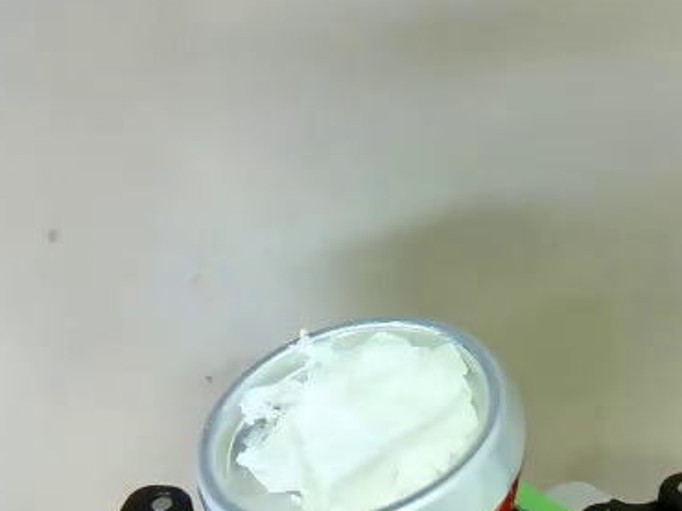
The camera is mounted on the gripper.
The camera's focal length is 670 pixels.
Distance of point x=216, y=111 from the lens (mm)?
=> 178 millimetres
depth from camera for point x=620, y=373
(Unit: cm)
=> 17.5 centimetres
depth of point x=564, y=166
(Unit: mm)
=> 169 millimetres
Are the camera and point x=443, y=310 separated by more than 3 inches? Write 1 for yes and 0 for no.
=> 1
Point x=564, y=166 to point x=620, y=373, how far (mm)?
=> 61 millimetres
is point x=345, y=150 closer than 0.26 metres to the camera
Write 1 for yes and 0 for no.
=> 1
